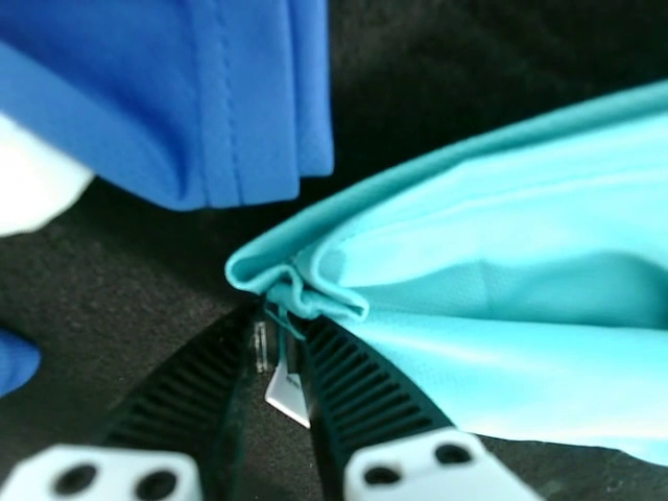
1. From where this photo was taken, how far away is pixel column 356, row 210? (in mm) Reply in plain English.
Depth: 127 mm.
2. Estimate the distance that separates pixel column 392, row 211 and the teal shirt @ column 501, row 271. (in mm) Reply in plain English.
That's roughly 42 mm.
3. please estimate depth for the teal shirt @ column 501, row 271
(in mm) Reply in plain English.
142 mm.
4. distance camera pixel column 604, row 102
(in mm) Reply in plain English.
121 mm, roughly.
